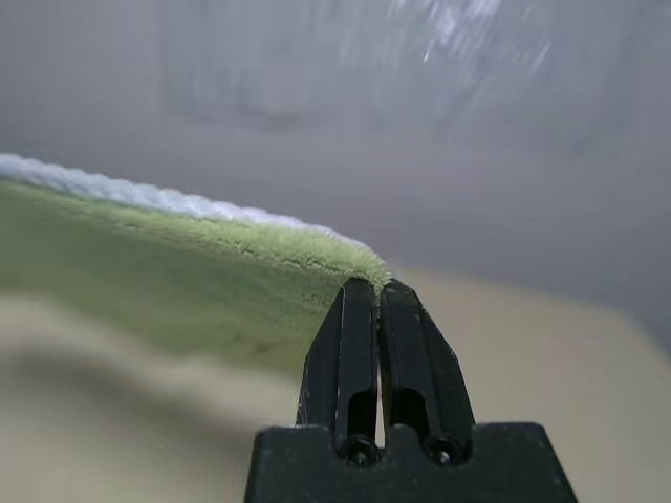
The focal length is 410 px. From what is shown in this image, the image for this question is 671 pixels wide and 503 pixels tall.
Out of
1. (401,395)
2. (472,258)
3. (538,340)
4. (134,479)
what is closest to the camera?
(401,395)

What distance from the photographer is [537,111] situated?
2.705 ft

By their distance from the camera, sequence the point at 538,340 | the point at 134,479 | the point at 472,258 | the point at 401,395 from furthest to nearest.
the point at 472,258 → the point at 538,340 → the point at 134,479 → the point at 401,395

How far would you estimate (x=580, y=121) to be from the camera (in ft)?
2.63

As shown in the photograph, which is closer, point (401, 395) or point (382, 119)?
point (401, 395)

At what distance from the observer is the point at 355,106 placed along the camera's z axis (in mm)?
944

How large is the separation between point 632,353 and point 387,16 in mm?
792

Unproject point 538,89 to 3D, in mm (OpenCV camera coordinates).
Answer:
(413, -324, 810)

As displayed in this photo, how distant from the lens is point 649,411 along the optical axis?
527 mm

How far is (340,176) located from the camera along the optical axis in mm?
1015

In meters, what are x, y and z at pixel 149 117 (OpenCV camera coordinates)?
(-0.501, -0.373, 1.131)

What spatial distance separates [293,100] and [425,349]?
3.225ft

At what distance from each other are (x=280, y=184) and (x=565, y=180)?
66.1cm

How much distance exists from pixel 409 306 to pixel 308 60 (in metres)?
0.95

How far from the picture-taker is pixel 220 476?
339mm

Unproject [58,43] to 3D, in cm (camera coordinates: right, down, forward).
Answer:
(-76.0, -58.4, 113.5)

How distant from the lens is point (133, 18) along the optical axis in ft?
3.38

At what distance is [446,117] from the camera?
0.89 metres

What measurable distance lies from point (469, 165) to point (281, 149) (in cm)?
45.5

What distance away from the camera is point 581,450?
1.435 feet

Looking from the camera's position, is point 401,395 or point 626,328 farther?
point 626,328

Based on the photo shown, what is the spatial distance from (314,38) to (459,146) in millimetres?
406

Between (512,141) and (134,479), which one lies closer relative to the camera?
(134,479)
